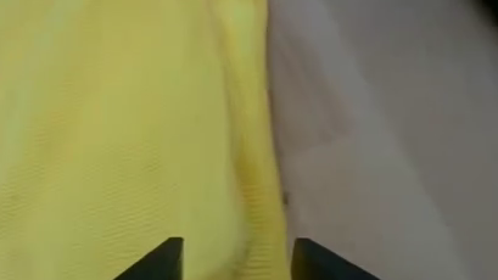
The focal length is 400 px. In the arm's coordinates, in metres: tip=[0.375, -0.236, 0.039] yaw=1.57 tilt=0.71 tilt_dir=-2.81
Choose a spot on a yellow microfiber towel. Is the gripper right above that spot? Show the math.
Yellow microfiber towel: pixel (79, 146)
Going straight down, the gripper lands at: (258, 274)
Error right in the image ≈ -0.078 m
Error up in the image ≈ 0.059 m
Image right, in the arm's axes = (cos(yaw), sin(yaw)) = (cos(1.57), sin(1.57)) = (0.001, 1.000)
Image up, in the arm's axes = (-sin(yaw), cos(yaw)) = (-1.000, 0.001)
Move = error right × image right + error up × image up = -0.078 × (0.001, 1.000) + 0.059 × (-1.000, 0.001) = (-0.059, -0.078) m
New position = tip + move = (0.375, -0.236) + (-0.059, -0.078) = (0.316, -0.314) m
Distance to move = √((-0.059)² + (-0.078)²) = 0.098 m
Lined up (within 0.02 m)? 0.098 ≥ 0.02, so no
